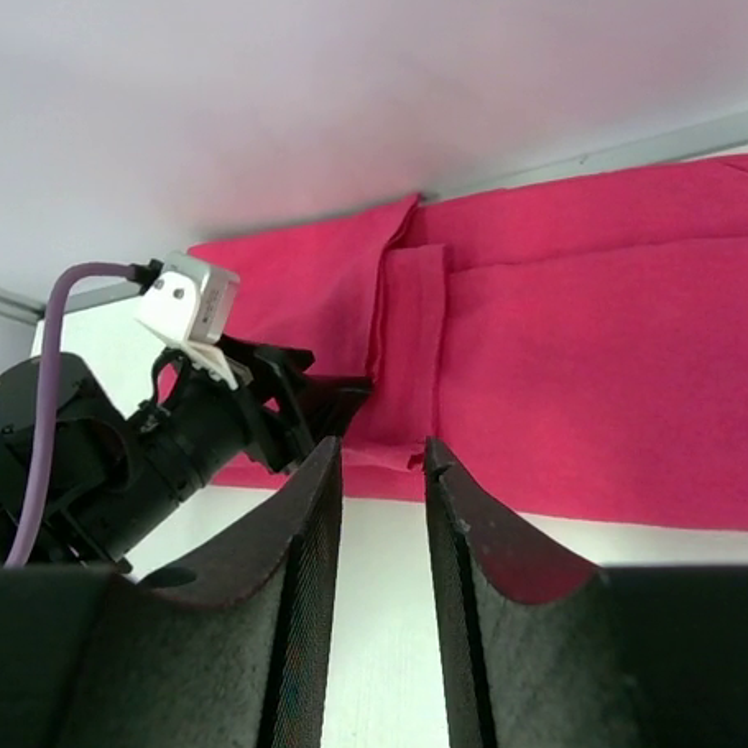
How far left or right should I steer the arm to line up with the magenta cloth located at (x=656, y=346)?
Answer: 6.8 inches to the right
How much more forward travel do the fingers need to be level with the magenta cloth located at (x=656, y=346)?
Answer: 7.5 inches
